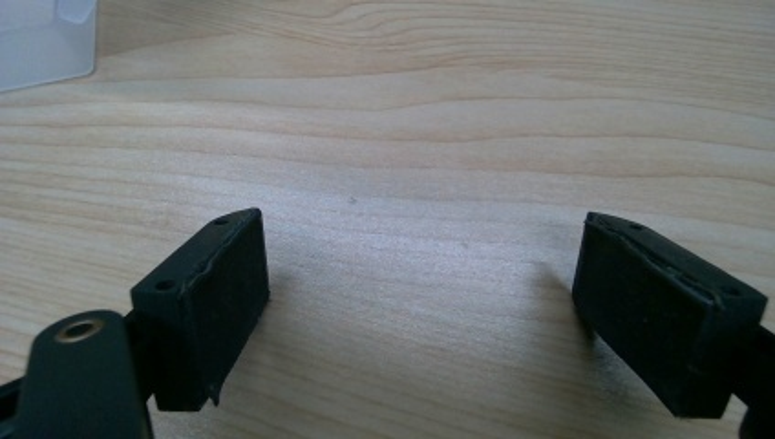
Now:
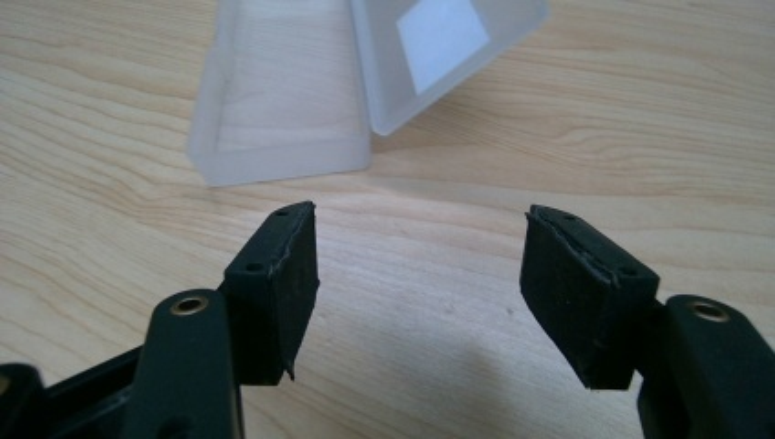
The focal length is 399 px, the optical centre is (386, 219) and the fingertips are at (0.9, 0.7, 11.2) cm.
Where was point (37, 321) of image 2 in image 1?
out of view
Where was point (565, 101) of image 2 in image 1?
out of view
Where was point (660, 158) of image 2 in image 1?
[442, 28]
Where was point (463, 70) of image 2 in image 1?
out of view
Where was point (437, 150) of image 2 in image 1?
[183, 45]
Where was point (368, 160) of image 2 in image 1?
[92, 64]
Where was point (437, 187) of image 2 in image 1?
[176, 86]
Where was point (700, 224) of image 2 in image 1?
[472, 93]
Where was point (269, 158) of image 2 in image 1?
out of view
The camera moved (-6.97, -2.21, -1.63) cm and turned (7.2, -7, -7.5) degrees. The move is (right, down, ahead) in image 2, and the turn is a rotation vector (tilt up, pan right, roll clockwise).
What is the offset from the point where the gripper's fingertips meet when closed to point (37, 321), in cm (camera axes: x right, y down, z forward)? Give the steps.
Same point in image 1: out of view, so can't triangulate
Depth by eye ≈ 13.5 cm
Right of the camera ≈ -12.0 cm
Down from the camera ≈ 3.5 cm
From the fingertips = (right, down, depth) − fingertips = (-12.0, 3.5, 13.5) − (0.9, 0.7, 11.2) = (-12.9, 2.8, 2.3) cm
Between the fingers? no
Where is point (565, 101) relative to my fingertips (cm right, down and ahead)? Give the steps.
Same point in image 1: out of view, so can't triangulate
Depth by eye ≈ 19.0 cm
Right of the camera = (x − centre x) × depth ÷ focal length = (565 − 386) × 19.0 ÷ 399 = 8.5 cm
Down from the camera = (y − centre y) × depth ÷ focal length = (101 − 219) × 19.0 ÷ 399 = -5.6 cm
From the fingertips = (right, down, depth) − fingertips = (8.5, -5.6, 19.0) − (0.9, 0.7, 11.2) = (7.6, -6.3, 7.8) cm
Between the fingers? no
